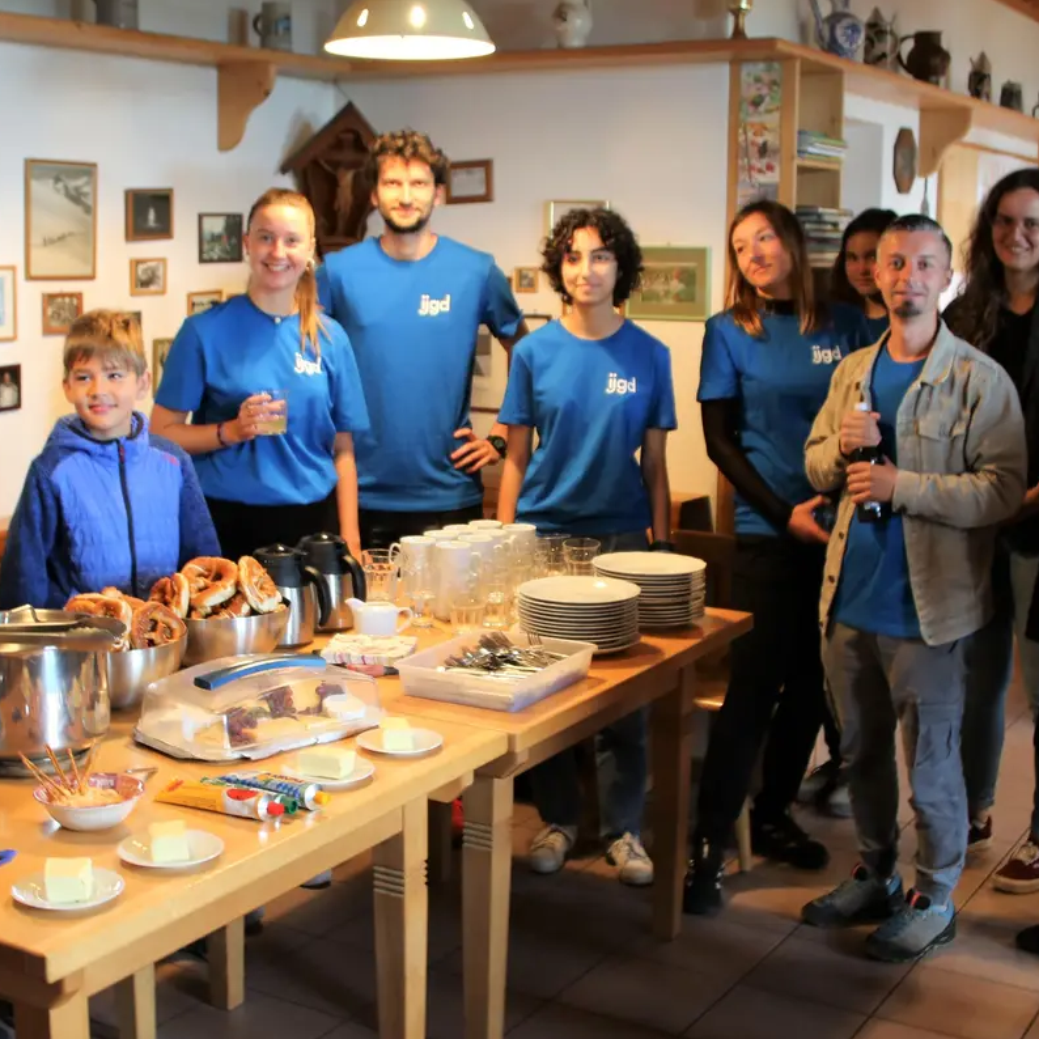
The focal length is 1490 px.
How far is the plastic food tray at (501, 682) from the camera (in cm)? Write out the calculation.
Opposite edges: (398, 661), (574, 682)
Actual size ~ 29.3 cm
Size in pixels = sqrt((574 - 398)**2 + (682 - 661)**2) = 177 px
Depth = focal length * actual size / size in pixels = 1490 * 29.3 / 177 = 246.6 cm
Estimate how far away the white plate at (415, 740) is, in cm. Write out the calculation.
Opposite edges: (355, 741), (443, 743)
Actual size ~ 13.0 cm
Size in pixels = sqrt((443 - 355)**2 + (743 - 741)**2) = 88 px
Depth = focal length * actual size / size in pixels = 1490 * 13.0 / 88 = 220.1 cm
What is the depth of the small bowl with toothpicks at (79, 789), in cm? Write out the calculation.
Opposite edges: (24, 763), (145, 787)
Actual size ~ 15.3 cm
Size in pixels = sqrt((145 - 24)**2 + (787 - 763)**2) = 123 px
Depth = focal length * actual size / size in pixels = 1490 * 15.3 / 123 = 185.3 cm
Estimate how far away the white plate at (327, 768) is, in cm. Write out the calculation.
Opposite edges: (284, 762), (374, 774)
Actual size ~ 12.4 cm
Size in pixels = sqrt((374 - 284)**2 + (774 - 762)**2) = 91 px
Depth = focal length * actual size / size in pixels = 1490 * 12.4 / 91 = 203.0 cm
